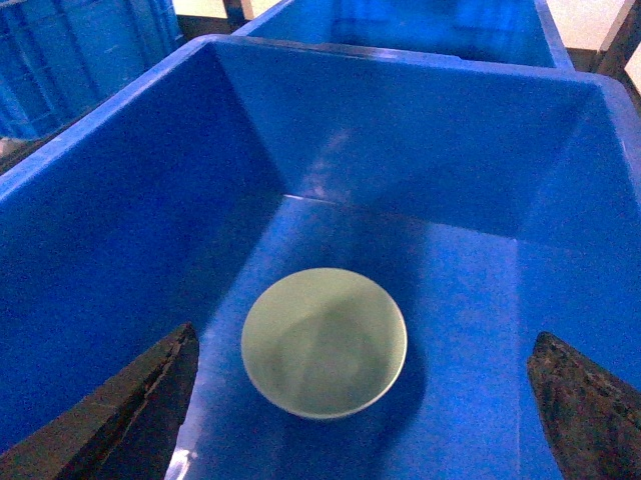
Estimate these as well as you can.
From the camera, the point at (352, 40) is more distant than the point at (6, 313) by 20.1 inches.
